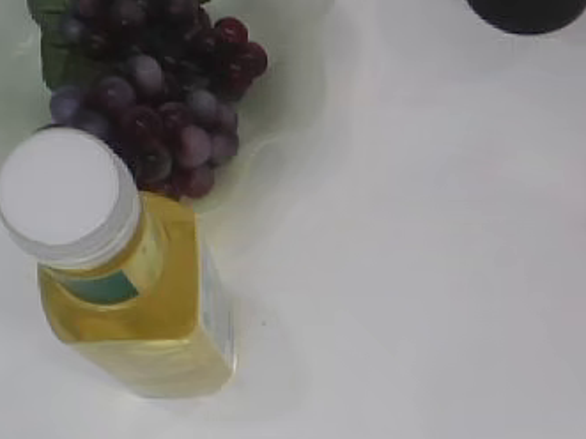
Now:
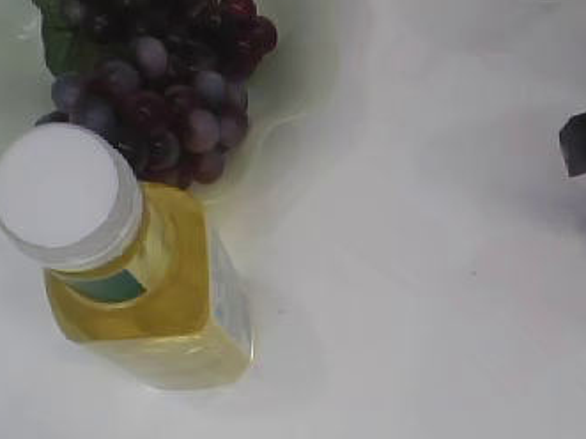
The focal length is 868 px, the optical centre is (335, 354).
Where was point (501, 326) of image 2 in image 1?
[477, 345]
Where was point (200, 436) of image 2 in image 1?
out of view
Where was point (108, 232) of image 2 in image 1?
[107, 233]
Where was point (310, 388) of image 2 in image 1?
[290, 400]
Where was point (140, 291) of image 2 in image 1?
[133, 293]
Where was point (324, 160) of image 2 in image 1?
[310, 180]
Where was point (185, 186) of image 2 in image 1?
[176, 198]
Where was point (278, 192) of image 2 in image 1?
[265, 209]
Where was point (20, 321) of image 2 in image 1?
[7, 327]
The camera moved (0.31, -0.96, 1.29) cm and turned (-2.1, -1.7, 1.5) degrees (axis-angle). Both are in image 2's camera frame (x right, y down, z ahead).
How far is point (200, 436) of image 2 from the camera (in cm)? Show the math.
Match in image 1: out of view, so can't triangulate
Depth by eye ~ 43.8 cm
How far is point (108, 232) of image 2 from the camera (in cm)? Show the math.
Match in image 1: (107, 233)
Lens distortion: small
Corrected for the turn = (107, 233) rotated by (2.1, 1.7, -1.5) degrees = (130, 207)
Parallax in y = 207 - 232 = -25 px
Pixels from centre = 207 - 354 = -147 px
Depth = (focal length * move down - pixels from centre * move ahead) / parallax = (868 * (-0.96) - (-147) * 1.29) / (-25) = (-833.28 - (-189.63)) / (-25) = -643.65 / (-25) = 25.7 cm
